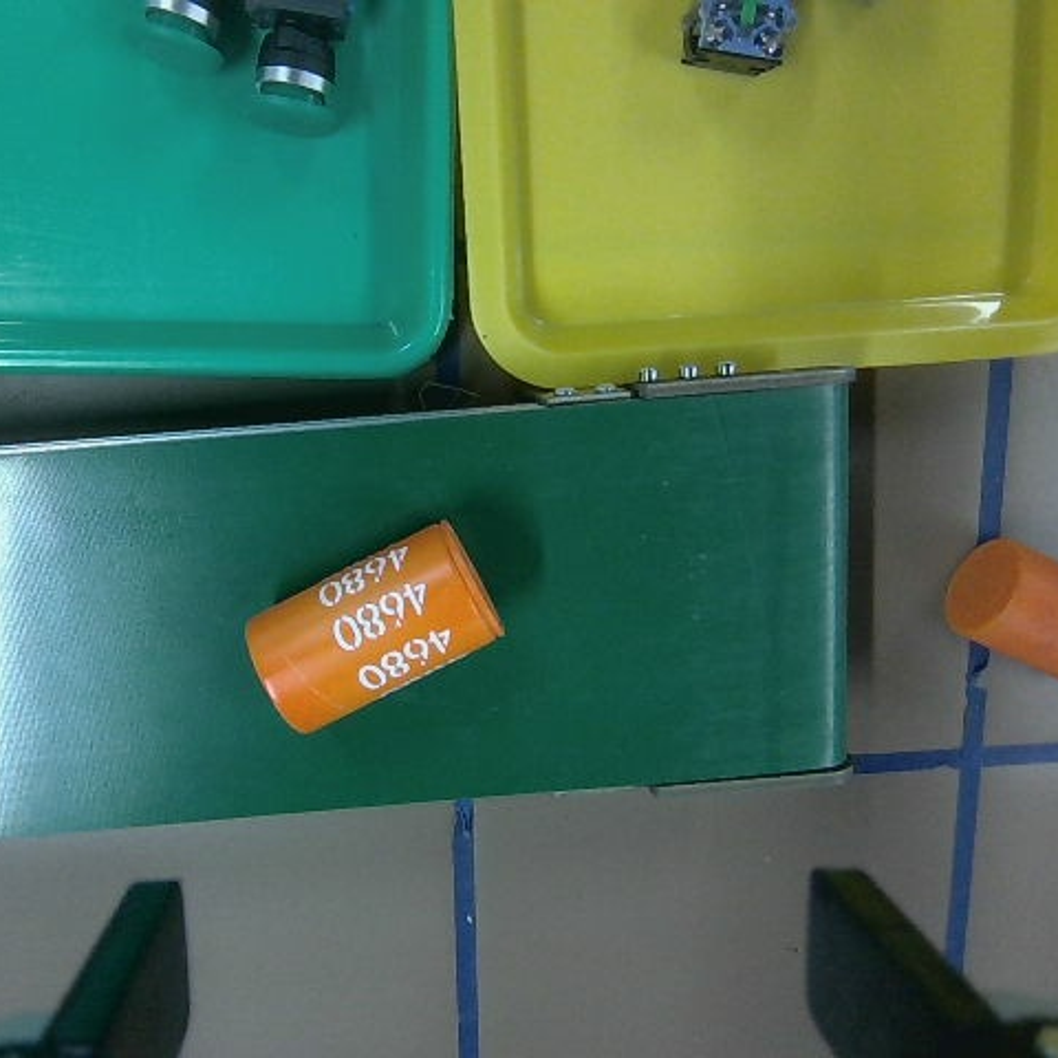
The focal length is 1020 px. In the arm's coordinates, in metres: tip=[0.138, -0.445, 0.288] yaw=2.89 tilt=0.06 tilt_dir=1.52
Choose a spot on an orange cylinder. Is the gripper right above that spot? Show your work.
Orange cylinder: at (402, 611)
Spot straight below the gripper: (445, 619)
Error right in the image ≈ -0.014 m
Error up in the image ≈ 0.003 m
Image right, in the arm's axes = (cos(yaw), sin(yaw)) = (cos(2.89), sin(2.89)) = (-0.969, 0.249)
Image up, in the arm's axes = (-sin(yaw), cos(yaw)) = (-0.249, -0.969)
Move = error right × image right + error up × image up = -0.014 × (-0.969, 0.249) + 0.003 × (-0.249, -0.969) = (0.013, -0.006) m
Goal = tip + move = (0.138, -0.445) + (0.013, -0.006) = (0.151, -0.451) m
Length of the move = √(0.013² + (-0.006)²) = 0.014 m
Lined up (within 0.02 m)? 0.014 < 0.02, so yes
